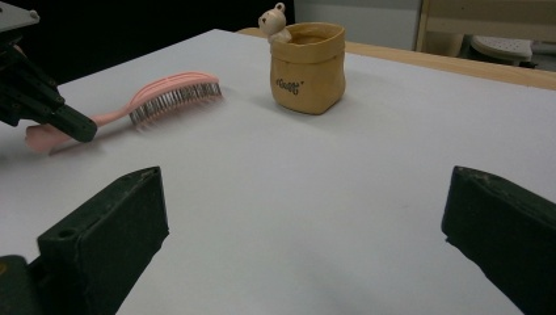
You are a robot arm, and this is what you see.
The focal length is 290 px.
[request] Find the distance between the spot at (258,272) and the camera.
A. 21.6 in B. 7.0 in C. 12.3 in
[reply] B
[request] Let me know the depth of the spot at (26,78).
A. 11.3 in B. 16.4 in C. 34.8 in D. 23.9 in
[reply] A
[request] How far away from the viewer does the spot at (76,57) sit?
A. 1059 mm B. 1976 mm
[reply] A
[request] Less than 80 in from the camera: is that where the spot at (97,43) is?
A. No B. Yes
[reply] B
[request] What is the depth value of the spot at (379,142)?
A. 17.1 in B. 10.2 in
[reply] B
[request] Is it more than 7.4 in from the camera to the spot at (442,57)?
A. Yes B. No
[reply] A
